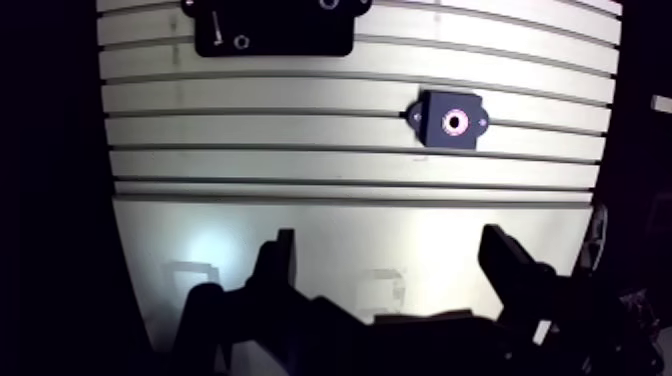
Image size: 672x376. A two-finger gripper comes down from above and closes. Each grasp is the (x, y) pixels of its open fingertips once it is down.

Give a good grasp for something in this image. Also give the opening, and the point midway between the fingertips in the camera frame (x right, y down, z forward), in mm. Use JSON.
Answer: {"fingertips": [[444, 149], [452, 85]], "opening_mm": 90, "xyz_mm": [173, -100, 495]}

